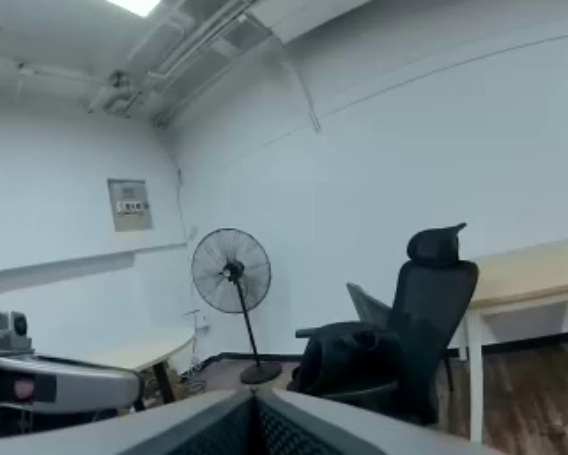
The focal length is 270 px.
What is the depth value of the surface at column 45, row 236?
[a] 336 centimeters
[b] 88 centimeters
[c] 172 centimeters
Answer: c
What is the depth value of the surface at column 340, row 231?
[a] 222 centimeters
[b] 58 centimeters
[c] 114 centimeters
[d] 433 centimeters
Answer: a
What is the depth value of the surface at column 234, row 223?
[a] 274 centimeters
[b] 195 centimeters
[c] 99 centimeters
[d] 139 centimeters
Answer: a
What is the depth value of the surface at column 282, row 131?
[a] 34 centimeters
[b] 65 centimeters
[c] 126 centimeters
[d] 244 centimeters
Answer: d
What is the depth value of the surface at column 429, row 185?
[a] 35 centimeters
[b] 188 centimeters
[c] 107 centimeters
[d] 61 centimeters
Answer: b
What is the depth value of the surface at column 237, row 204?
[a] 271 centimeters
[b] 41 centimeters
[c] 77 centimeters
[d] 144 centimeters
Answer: a
